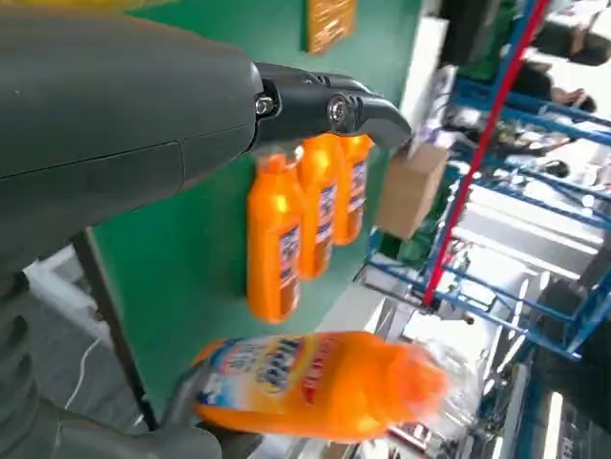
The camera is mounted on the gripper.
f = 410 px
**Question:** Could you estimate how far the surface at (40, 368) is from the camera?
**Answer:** Around 1282 millimeters

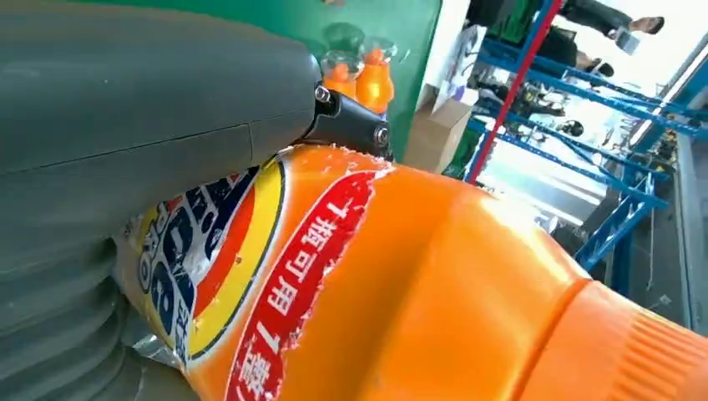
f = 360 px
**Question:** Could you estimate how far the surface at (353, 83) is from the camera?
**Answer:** Around 519 millimeters

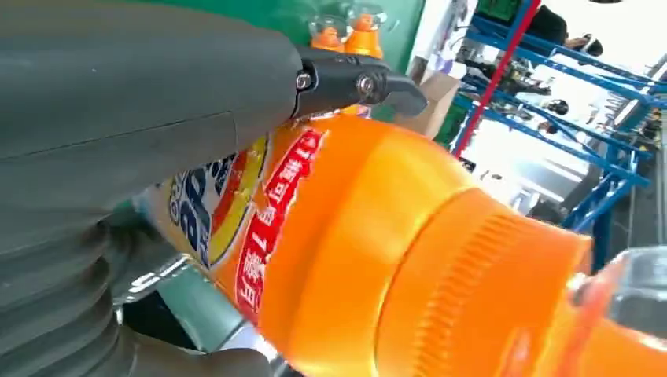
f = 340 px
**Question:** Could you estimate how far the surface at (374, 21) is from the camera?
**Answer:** Around 547 millimeters

